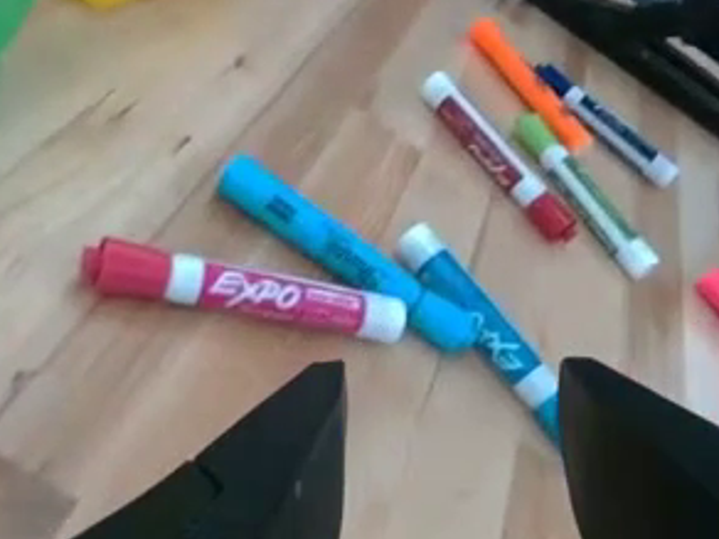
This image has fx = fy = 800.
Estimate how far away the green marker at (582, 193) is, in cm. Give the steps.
True span: about 12.0 cm
Endpoints: (519, 119), (648, 272)
Span in pixels = sqrt((648 - 519)^2 + (272 - 119)^2) = 200 px
Distance = focal length * true span / span in pixels = 800 * 12.0 / 200 = 48.0 cm
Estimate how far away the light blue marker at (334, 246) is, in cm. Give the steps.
True span: about 12.3 cm
Endpoints: (224, 168), (471, 343)
Span in pixels = sqrt((471 - 224)^2 + (343 - 168)^2) = 303 px
Distance = focal length * true span / span in pixels = 800 * 12.3 / 303 = 32.5 cm
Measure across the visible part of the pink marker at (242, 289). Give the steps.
True span: about 12.0 cm
Endpoints: (82, 262), (404, 317)
Span in pixels = sqrt((404 - 82)^2 + (317 - 262)^2) = 327 px
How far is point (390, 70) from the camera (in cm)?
46.6
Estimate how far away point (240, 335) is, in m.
0.29
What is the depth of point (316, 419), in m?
0.08
